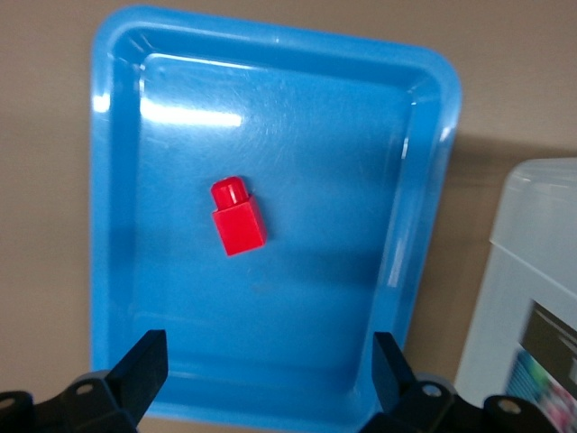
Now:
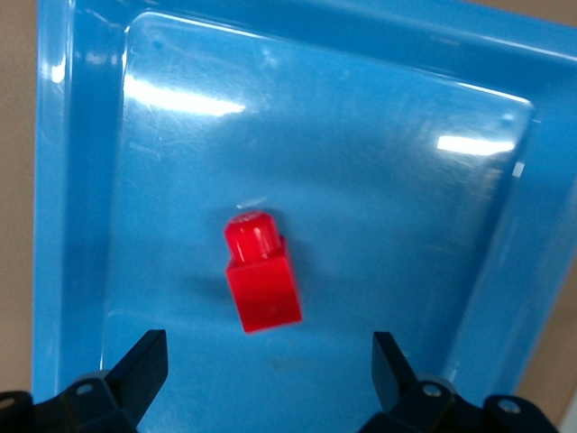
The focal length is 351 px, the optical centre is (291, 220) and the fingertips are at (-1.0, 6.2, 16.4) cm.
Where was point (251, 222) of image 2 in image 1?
[226, 181]
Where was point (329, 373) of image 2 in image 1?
[292, 293]
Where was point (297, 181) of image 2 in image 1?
[259, 156]
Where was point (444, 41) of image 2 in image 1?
[341, 59]
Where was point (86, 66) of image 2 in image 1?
[119, 91]
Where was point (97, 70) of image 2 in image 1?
[125, 93]
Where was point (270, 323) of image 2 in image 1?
[243, 248]
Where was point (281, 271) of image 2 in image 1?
[247, 211]
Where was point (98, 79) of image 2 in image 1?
[126, 99]
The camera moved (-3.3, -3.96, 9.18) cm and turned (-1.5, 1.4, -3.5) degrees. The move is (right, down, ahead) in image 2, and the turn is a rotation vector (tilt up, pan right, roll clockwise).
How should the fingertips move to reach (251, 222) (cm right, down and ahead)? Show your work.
Match in image 1: (226, 181)
Lens distortion: small
With the camera's turn undone = (226, 181) rotated by (1.5, -1.4, 3.5) degrees = (220, 167)
Shift in y = 167 − 222 = -55 px
Pixels from centre = 167 − 220 = -53 px
Depth = (focal length × move down − pixels from centre × move ahead) ÷ shift = (351 × (-3.96) − (-53) × 9.18) ÷ (-55) = (-1389.96 − (-486.54)) ÷ (-55) = -903.42 ÷ (-55) = 16.4 cm
Right of the camera = (x − centre x) × depth ÷ focal length = (251 − 291) × 16.4 ÷ 351 = -1.9 cm
Down from the camera = (y − centre y) × depth ÷ focal length = (222 − 220) × 16.4 ÷ 351 = 0.1 cm
From the fingertips = (right, down, depth) − fingertips = (-1.9, 0.1, 16.4) − (-1.0, 6.2, 16.4) = (-0.9, -6.1, 0.0) cm
Between the fingers? no
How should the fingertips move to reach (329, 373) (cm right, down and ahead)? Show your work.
Match in image 1: (292, 293)
Lens distortion: small
With the camera's turn undone = (292, 293) rotated by (1.5, -1.4, 3.5) degrees = (279, 283)
Shift in y = 283 − 373 = -90 px
Pixels from centre = 283 − 220 = 63 px
Depth = (focal length × move down − pixels from centre × move ahead) ÷ shift = (351 × (-3.96) − 63 × 9.18) ÷ (-90) = (-1389.96 − 578.34) ÷ (-90) = -1968.3 ÷ (-90) = 21.9 cm
Right of the camera = (x − centre x) × depth ÷ focal length = (329 − 291) × 21.9 ÷ 351 = 2.4 cm
Down from the camera = (y − centre y) × depth ÷ focal length = (373 − 220) × 21.9 ÷ 351 = 9.5 cm
From the fingertips = (right, down, depth) − fingertips = (2.4, 9.5, 21.9) − (-1.0, 6.2, 16.4) = (3.4, 3.3, 5.5) cm
Between the fingers? no
